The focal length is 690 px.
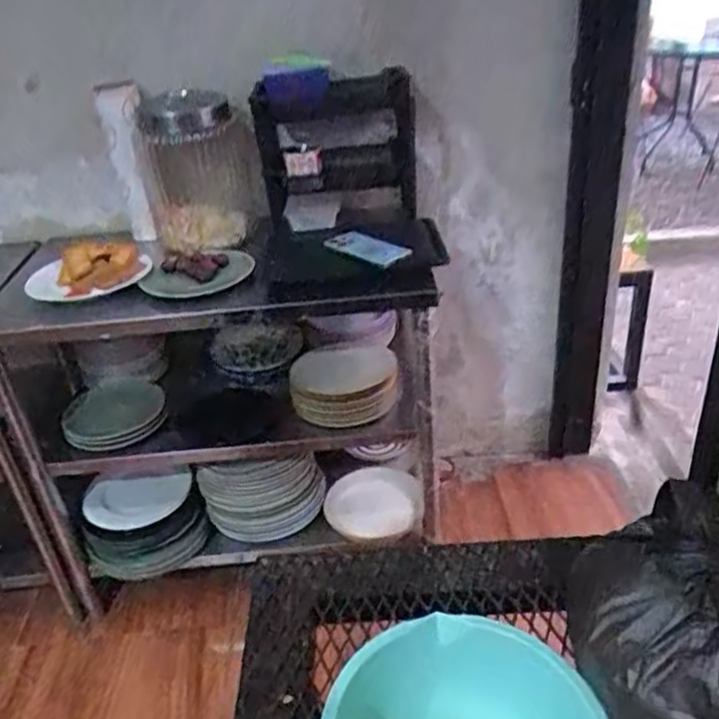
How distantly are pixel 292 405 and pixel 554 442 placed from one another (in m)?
0.894

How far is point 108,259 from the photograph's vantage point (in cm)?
130.5

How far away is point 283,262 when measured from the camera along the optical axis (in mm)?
1314

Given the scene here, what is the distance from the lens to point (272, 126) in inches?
51.00

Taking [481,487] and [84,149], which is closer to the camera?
[84,149]

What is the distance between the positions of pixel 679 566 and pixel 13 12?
4.679 feet

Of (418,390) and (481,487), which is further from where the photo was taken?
(481,487)

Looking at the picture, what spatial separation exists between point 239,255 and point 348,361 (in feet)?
1.099

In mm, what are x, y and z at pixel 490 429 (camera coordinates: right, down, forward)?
(384, 205, 2035)

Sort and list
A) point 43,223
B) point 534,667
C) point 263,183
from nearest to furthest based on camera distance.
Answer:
point 534,667 → point 263,183 → point 43,223

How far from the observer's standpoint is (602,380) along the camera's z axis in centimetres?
249.5

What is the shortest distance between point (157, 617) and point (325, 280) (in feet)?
2.913

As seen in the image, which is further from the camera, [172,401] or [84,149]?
[172,401]

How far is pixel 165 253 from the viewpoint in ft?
4.459

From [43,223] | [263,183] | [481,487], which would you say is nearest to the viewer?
[263,183]

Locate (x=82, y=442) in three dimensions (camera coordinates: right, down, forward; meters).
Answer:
(-0.578, 0.173, 1.450)

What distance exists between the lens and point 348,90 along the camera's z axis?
1.432m

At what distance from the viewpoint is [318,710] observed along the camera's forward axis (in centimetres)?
56.5

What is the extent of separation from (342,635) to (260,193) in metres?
0.883

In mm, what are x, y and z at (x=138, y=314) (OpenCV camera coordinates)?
(-389, -78, 1218)

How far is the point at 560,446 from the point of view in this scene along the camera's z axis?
79.49 inches

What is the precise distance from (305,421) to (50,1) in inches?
36.45

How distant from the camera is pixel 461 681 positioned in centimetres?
52.5
